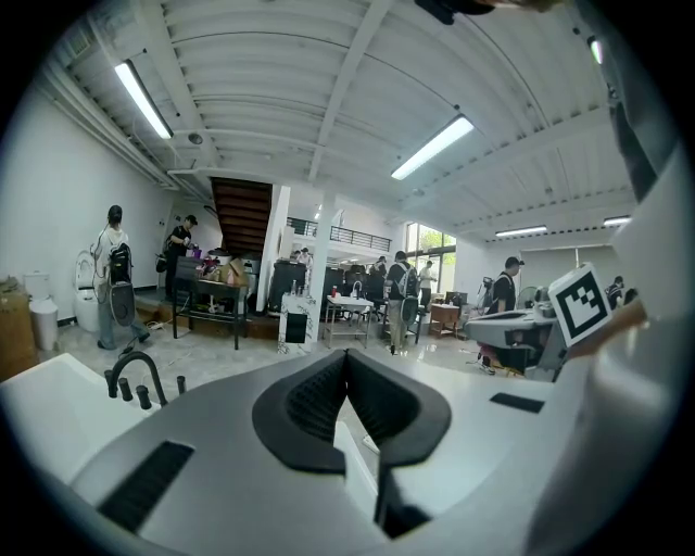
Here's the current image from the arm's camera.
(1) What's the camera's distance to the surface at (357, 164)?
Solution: Approximately 219 centimeters
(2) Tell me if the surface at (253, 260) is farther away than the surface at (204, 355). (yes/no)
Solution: Yes
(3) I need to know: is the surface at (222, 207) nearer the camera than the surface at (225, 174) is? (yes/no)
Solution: No
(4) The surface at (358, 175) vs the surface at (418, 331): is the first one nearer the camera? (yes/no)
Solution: Yes
